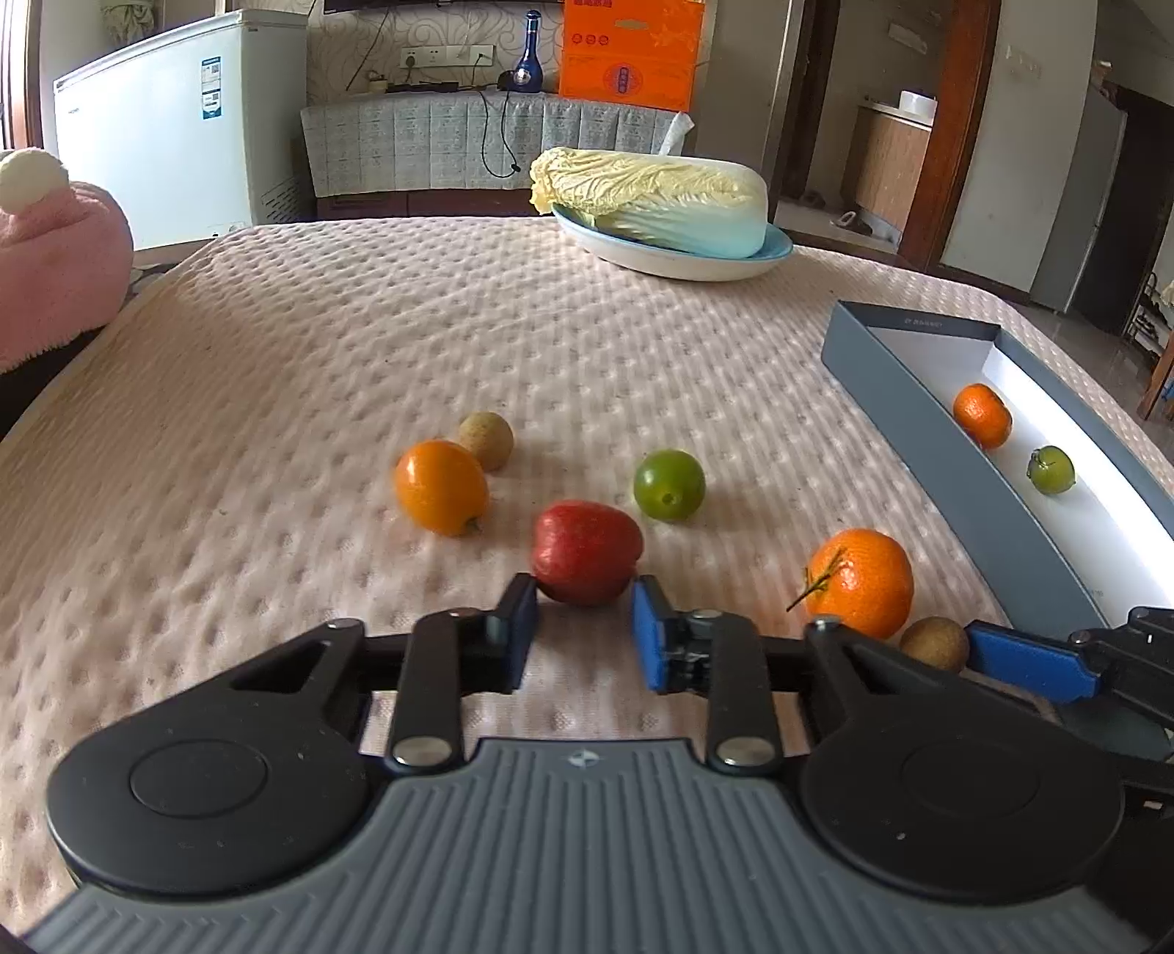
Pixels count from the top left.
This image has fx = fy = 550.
1. If this photo were printed mirror-reversed across a two-page spread, which page would the quilted table cover @ (197, 501) be on, left or right?
right
2. Using a heat-style depth colormap where near is light and far is dark, would the cabbage or the red apple be the lighter patch? Answer the cabbage or the red apple.
the red apple
